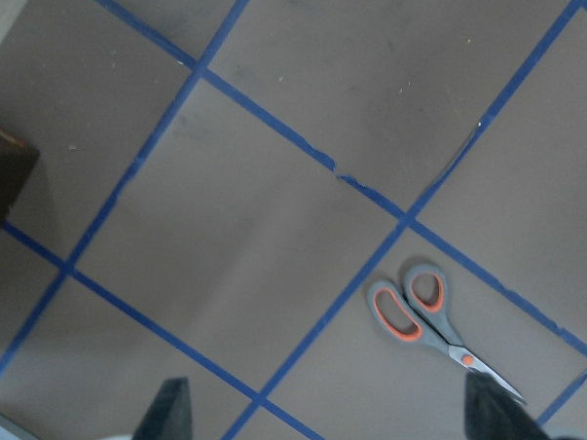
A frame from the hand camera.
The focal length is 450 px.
[request] The surface at (281,389) — depth? A rough figure will do.
[reply] ~0.47 metres
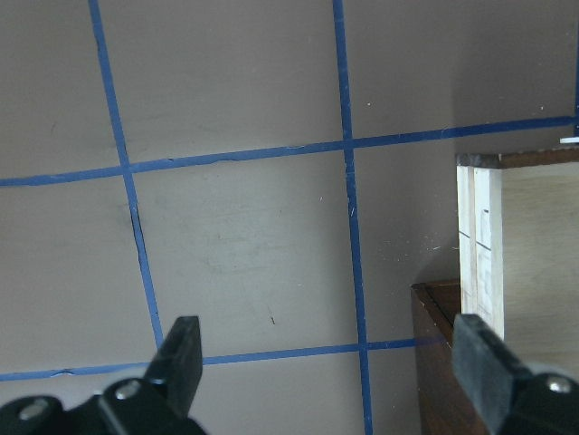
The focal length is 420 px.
[request] The surface at (358,401) — depth? A rough figure will do.
[reply] ~0.51 metres
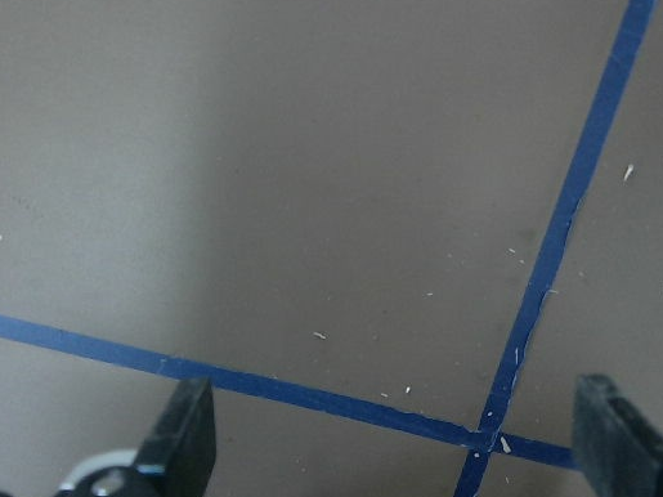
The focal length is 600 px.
[request] The surface at (209,193) — depth? A rough figure will do.
[reply] ~0.24 metres
